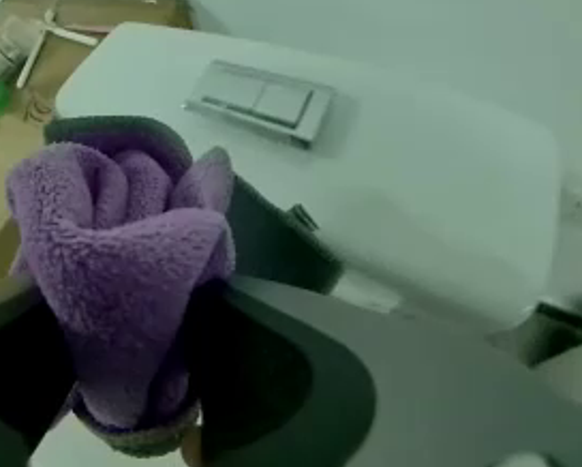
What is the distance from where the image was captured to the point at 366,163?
7.23 inches

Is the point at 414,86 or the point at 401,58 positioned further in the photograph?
the point at 401,58

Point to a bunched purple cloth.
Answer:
(116, 240)

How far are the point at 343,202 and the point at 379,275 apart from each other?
3.9cm

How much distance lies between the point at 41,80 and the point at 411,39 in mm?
484

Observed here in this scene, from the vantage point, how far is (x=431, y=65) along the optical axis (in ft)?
1.12

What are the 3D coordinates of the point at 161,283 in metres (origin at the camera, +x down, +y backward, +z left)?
(0.014, -0.079, 0.030)

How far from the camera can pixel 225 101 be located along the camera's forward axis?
189 mm

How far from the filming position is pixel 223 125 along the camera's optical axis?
0.19 metres

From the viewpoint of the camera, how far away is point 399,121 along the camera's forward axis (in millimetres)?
191

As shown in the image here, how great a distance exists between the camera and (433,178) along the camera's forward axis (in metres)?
0.18

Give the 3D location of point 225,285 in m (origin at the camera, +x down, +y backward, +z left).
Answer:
(0.015, -0.094, 0.017)

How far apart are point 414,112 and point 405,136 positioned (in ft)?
0.06

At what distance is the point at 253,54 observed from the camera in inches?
8.39

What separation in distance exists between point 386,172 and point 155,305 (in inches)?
5.54

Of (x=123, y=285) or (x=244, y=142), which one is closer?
(x=123, y=285)

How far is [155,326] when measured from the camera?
0.08 m

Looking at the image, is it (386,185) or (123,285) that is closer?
(123,285)
